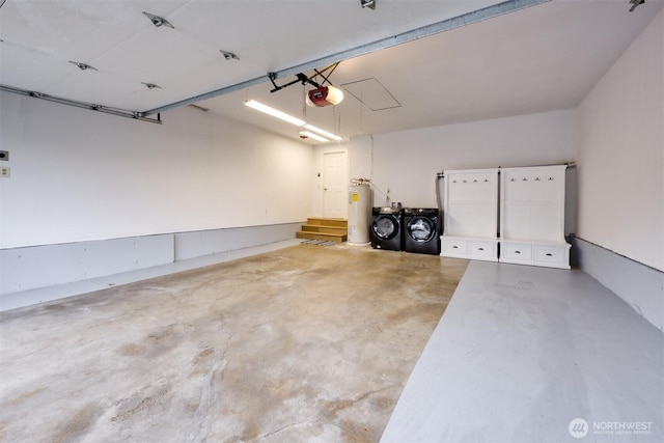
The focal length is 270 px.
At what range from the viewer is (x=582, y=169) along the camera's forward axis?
183 inches

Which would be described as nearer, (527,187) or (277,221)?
(527,187)

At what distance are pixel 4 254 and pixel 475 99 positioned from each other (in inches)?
281

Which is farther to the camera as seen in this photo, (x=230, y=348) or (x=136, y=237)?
(x=136, y=237)

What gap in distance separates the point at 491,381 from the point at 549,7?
126 inches

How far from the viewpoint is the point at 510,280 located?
392cm

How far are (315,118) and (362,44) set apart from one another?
11.7 feet

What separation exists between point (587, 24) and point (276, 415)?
434 cm

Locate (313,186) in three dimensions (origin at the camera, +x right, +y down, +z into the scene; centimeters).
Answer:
(-60, -116, 877)

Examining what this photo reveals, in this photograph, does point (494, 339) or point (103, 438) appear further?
point (494, 339)

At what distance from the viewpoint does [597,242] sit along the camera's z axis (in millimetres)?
3975

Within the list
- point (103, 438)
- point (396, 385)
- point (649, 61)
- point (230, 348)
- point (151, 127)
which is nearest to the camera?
point (103, 438)

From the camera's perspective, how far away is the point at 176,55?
8.42 ft

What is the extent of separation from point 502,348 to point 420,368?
2.55ft

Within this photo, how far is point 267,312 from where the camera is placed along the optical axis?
2783 mm

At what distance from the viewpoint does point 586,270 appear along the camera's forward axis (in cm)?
427

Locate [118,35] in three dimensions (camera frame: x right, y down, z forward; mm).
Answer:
(-1781, -1552, 2232)

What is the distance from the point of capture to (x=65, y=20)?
2018 mm

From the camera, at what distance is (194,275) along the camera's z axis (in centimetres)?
412

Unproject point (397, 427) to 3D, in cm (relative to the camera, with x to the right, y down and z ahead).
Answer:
(33, 105, 136)

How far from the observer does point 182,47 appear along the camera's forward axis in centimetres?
242

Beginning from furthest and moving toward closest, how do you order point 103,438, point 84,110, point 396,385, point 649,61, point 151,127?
1. point 151,127
2. point 84,110
3. point 649,61
4. point 396,385
5. point 103,438

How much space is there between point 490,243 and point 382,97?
345 centimetres
